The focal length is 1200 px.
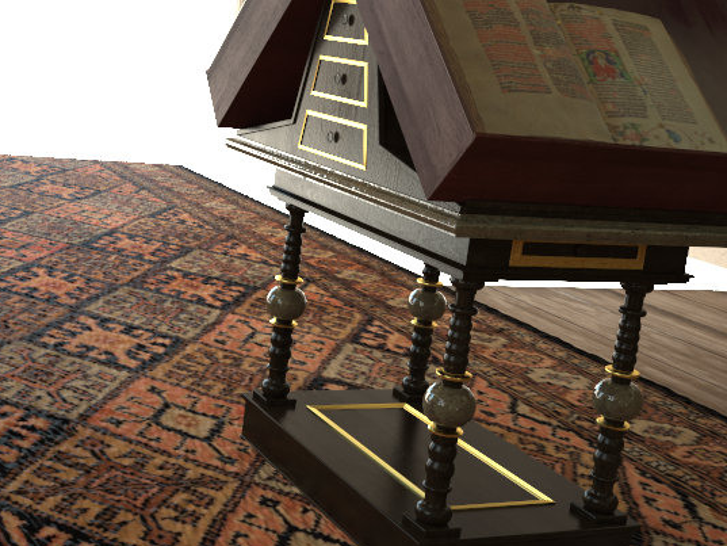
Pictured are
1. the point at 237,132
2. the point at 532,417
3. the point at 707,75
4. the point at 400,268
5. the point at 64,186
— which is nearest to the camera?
the point at 707,75

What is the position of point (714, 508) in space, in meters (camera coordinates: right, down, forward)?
(1.32, 0.89, 4.76)

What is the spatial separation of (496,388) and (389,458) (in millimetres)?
1801

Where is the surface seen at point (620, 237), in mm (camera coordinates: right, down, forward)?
(722, -102, 3473)

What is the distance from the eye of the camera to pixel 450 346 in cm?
357

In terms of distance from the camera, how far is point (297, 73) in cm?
432

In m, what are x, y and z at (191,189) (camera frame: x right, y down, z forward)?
(-1.60, -0.78, 11.05)

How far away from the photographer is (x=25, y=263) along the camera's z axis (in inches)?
281

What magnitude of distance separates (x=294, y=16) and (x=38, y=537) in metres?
1.88

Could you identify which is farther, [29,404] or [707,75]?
[29,404]

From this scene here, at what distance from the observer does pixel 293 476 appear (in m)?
4.35

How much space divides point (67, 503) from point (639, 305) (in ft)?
6.36

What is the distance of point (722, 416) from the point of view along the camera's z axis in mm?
6016

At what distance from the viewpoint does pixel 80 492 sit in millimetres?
3981

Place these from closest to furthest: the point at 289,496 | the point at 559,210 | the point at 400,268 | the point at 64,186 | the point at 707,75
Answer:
the point at 559,210 < the point at 707,75 < the point at 289,496 < the point at 400,268 < the point at 64,186

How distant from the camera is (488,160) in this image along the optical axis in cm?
312

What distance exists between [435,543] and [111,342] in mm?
2626

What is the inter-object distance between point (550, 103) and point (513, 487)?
148cm

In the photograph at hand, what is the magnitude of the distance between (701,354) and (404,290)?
1843 millimetres

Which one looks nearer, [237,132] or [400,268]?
[237,132]

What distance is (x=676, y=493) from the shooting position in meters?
4.86

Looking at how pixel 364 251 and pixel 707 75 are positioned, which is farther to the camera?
pixel 364 251

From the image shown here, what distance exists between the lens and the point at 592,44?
3479 mm
